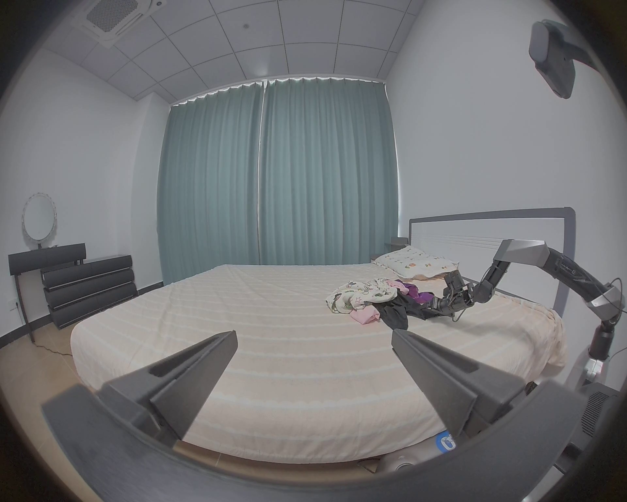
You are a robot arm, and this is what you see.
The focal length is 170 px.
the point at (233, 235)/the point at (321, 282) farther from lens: the point at (233, 235)
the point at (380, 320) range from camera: 0.6 m
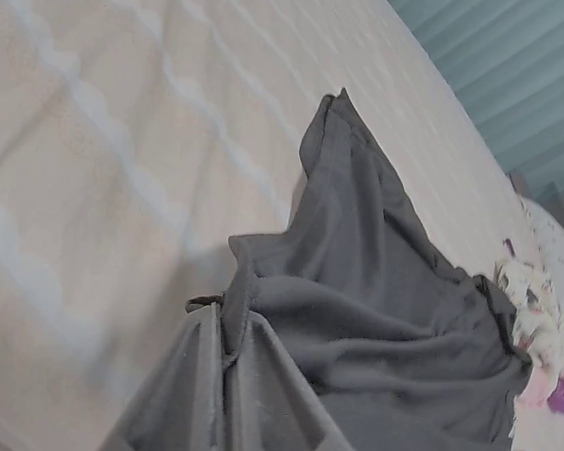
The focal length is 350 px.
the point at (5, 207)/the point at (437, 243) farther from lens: the point at (437, 243)
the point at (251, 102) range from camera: 0.3 m
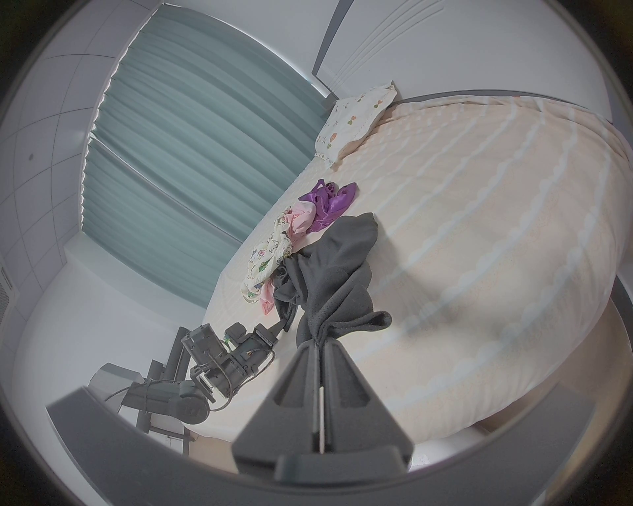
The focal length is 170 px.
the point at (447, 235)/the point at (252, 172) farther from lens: the point at (252, 172)
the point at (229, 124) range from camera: 1.2 m
